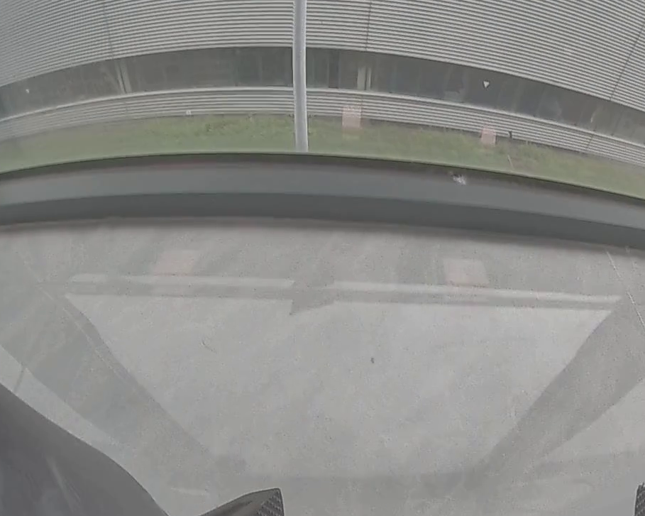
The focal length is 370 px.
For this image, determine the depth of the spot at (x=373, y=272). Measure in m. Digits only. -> 0.448
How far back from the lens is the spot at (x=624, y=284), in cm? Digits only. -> 40.7
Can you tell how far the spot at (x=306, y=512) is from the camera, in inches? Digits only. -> 10.5
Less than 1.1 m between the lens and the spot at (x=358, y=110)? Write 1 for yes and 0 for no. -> 1
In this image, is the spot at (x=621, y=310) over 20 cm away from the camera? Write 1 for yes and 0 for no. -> 1
